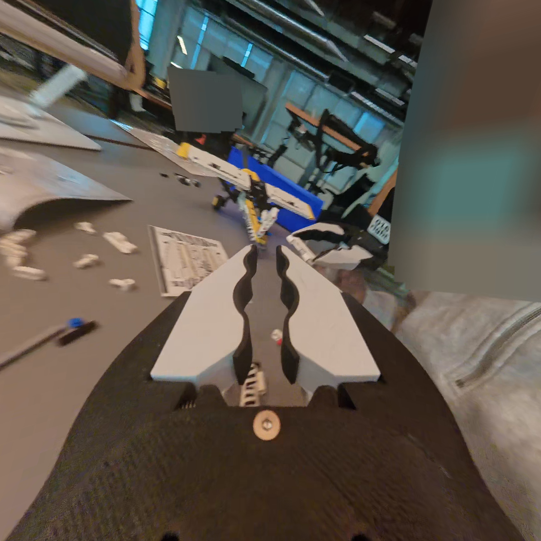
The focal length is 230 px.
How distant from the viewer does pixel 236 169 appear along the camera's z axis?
429 millimetres

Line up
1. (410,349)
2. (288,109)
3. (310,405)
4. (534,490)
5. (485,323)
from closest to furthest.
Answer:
(310,405) < (534,490) < (485,323) < (410,349) < (288,109)

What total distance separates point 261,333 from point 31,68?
17.652 feet

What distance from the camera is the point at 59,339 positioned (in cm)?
14.5

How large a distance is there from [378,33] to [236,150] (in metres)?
4.694

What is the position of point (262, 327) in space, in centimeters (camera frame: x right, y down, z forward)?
(-0.9, 6.5, 25.9)

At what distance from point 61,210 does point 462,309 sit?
466 mm

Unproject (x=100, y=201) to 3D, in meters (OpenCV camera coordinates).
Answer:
(-0.224, -0.091, 0.299)

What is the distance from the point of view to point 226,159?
262.8 centimetres

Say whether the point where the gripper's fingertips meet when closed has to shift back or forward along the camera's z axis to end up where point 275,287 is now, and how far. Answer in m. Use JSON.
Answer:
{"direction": "forward", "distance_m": 0.196}

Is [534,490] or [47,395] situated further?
[534,490]

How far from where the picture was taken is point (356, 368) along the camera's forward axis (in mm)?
66

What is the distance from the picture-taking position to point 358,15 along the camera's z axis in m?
3.454

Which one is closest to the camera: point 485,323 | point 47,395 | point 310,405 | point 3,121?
point 310,405

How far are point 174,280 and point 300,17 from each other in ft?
19.912

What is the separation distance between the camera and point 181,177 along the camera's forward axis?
1.725ft

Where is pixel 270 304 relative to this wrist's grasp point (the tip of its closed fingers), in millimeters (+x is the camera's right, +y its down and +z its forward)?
(-1, 60, 150)

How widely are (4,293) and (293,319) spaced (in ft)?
0.667

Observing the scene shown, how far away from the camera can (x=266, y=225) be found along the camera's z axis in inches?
13.43

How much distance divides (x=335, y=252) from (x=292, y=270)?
0.551 ft

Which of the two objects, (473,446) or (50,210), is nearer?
(473,446)

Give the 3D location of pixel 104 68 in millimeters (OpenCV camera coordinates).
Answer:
(-252, -308, 345)

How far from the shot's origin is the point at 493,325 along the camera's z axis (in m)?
0.230

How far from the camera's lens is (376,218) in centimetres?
34.5

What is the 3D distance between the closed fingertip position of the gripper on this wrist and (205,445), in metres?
0.118

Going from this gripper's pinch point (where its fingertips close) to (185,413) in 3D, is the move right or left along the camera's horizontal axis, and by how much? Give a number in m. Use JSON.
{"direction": "left", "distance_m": 0.019}

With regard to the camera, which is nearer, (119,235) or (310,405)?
(310,405)
